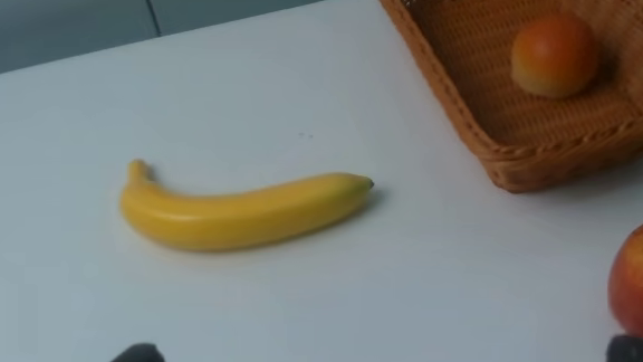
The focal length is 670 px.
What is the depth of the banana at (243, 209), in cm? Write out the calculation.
Physical size ≈ 16.5 cm
Edge pixels: (119, 202), (348, 216)
Size in pixels = √((348 - 119)² + (216 - 202)²) = 229 px
Distance from the camera = focal length · physical size / size in pixels = 670 · 16.5 / 229 = 48.3 cm
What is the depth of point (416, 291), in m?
0.457
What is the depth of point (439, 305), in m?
0.450
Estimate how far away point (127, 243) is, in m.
0.493
